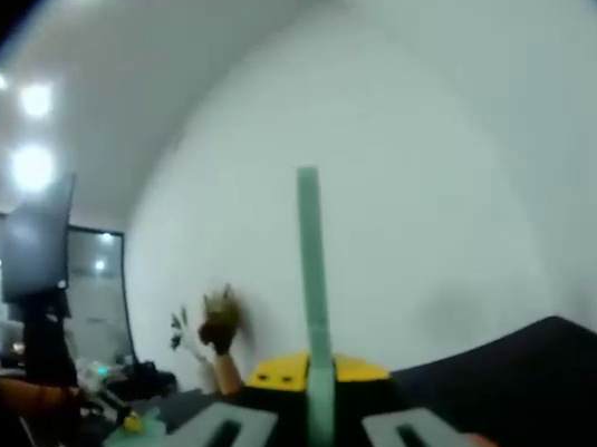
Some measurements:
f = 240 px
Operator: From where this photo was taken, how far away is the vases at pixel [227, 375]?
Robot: Estimated at 61.4 cm.
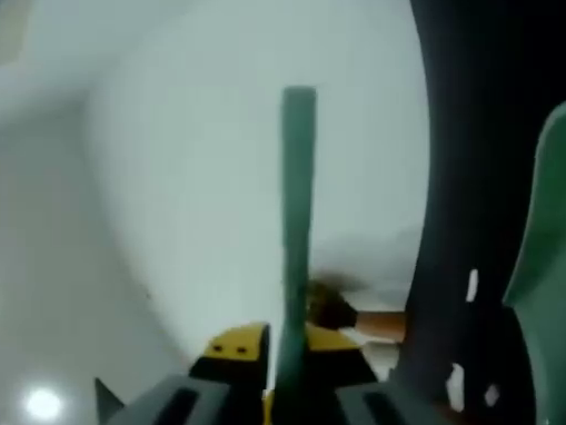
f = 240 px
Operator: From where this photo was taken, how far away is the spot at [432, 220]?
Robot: Estimated at 39.3 cm.
